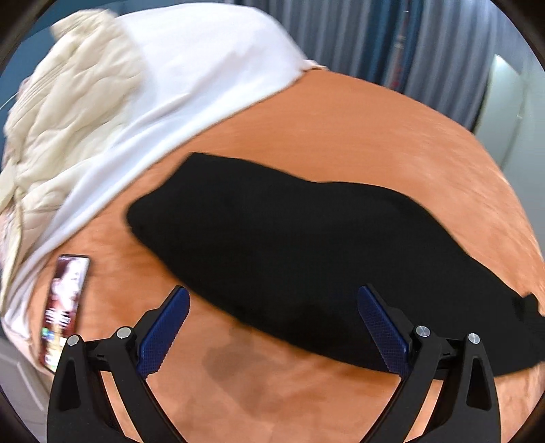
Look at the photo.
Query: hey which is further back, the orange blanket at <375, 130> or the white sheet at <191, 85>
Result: orange blanket
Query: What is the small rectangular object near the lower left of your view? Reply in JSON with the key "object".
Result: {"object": "phone"}
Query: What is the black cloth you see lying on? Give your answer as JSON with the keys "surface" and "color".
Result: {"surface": "fabric-covered surface, like a bed", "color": "orange"}
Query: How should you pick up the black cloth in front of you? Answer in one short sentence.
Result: Pinch a fold or edge of the fabric and lift it slowly so it doesn't drag other things along.
